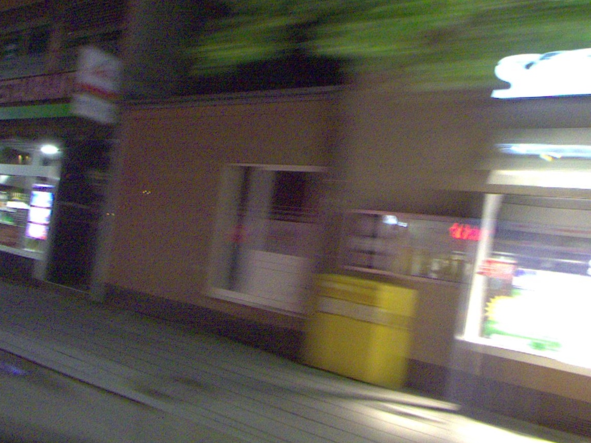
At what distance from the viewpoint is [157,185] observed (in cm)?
947

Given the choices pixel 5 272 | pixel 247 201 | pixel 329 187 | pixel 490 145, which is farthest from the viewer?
pixel 5 272

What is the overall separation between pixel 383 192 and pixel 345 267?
1.13 metres

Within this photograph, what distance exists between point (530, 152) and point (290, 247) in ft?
11.7

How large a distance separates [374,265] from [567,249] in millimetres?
5203

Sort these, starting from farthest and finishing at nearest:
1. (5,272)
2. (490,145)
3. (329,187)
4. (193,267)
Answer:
(5,272) → (193,267) → (329,187) → (490,145)

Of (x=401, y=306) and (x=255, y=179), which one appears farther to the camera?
(x=255, y=179)

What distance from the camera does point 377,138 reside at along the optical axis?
704 cm

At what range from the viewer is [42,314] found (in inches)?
303

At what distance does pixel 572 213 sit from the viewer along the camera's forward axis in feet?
33.0

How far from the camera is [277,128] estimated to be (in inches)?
320

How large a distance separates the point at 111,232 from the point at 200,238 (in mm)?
2394

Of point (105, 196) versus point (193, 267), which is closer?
point (193, 267)

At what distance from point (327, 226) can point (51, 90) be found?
7733 millimetres

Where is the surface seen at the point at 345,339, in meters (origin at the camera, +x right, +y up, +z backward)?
(0.64, -1.47, -6.46)

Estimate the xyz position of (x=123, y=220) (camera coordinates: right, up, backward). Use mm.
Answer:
(-3373, 21, -9871)

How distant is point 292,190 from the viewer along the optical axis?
10875 millimetres

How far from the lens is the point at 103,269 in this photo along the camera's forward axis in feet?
32.6

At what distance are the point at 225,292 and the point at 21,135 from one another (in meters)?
6.59

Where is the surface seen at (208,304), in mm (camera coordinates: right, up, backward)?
(-1462, -1334, -8417)

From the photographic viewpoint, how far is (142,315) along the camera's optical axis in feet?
29.8

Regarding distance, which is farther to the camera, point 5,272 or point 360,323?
point 5,272

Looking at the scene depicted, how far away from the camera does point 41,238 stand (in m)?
11.4
